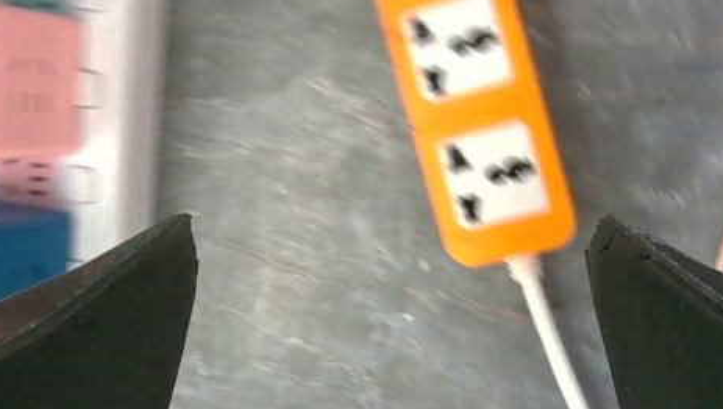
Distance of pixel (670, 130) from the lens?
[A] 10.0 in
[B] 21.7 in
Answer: [A] 10.0 in
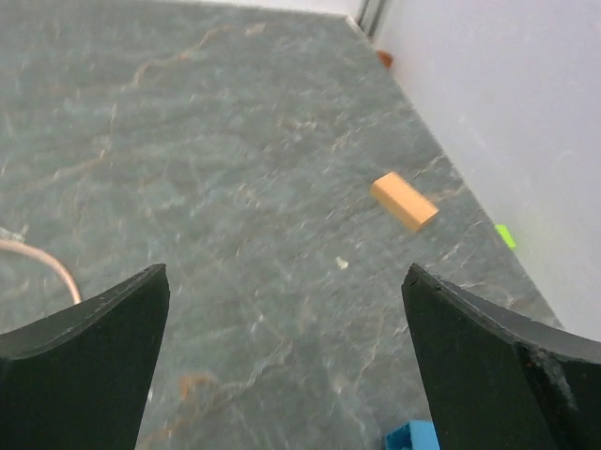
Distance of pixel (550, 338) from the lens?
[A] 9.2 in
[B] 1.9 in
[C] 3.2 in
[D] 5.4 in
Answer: [C] 3.2 in
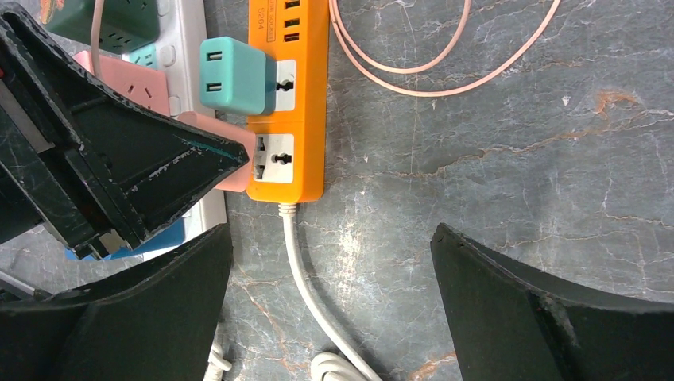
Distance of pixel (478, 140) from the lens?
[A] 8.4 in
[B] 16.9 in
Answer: [A] 8.4 in
